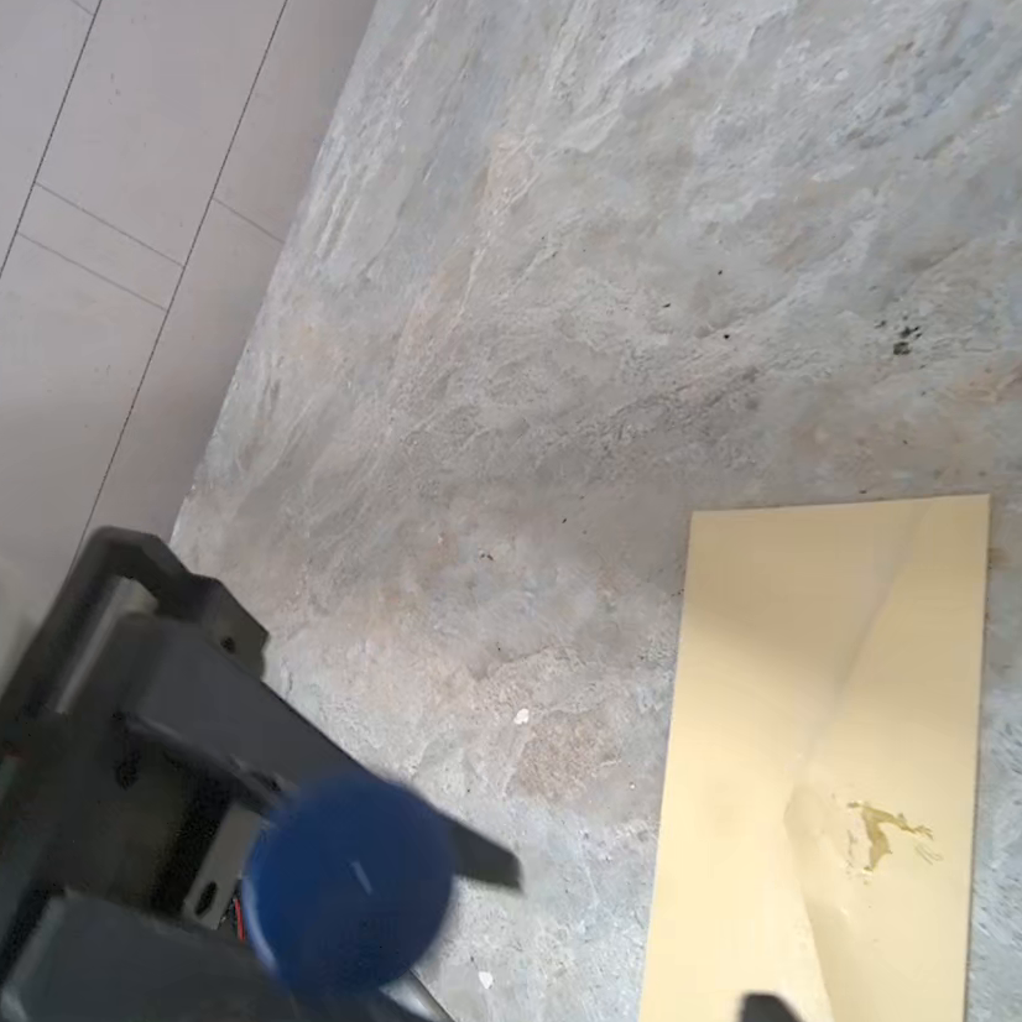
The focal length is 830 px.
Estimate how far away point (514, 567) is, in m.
0.426
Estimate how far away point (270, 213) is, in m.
0.736
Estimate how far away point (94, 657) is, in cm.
16.9
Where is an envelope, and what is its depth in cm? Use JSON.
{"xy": [809, 902], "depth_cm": 29.0}
